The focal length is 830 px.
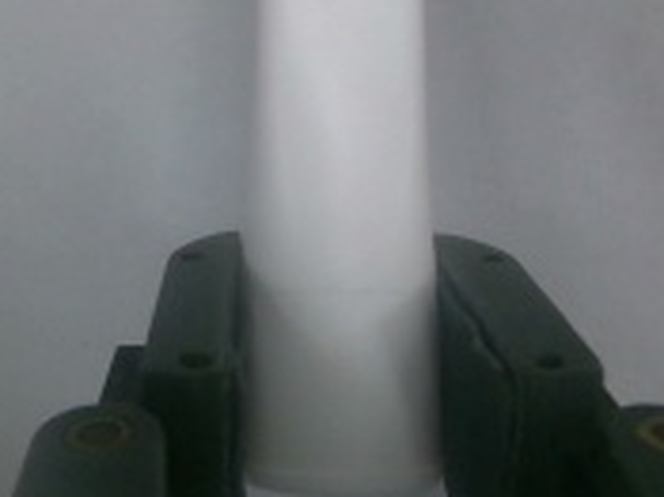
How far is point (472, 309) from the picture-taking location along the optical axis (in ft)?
0.262

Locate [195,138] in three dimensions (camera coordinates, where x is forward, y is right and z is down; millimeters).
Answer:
(131, -22, -18)

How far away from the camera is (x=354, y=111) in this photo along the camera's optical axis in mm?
82

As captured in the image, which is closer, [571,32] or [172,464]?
[172,464]

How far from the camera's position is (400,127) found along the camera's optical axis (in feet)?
0.273

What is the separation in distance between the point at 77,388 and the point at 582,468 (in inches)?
3.24

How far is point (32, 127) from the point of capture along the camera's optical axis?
130 mm

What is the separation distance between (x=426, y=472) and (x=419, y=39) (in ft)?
0.144

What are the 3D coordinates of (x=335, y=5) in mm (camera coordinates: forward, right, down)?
(83, 0, -24)

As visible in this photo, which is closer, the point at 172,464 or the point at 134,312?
the point at 172,464

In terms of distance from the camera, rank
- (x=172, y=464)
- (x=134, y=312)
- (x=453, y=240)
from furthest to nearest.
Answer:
1. (x=134, y=312)
2. (x=453, y=240)
3. (x=172, y=464)

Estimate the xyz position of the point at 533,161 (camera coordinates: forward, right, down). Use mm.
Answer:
(133, 31, -14)

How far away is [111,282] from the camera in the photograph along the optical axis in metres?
0.127

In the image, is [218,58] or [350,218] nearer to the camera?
[350,218]

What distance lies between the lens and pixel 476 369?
0.075 m

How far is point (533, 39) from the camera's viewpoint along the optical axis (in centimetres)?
13.5

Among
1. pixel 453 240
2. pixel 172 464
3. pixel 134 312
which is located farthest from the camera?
pixel 134 312

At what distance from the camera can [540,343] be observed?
0.238 feet

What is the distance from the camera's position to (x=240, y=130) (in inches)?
5.17

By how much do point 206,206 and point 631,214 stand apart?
66 mm

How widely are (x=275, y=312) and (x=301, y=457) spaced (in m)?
0.015

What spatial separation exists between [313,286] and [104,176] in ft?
0.202
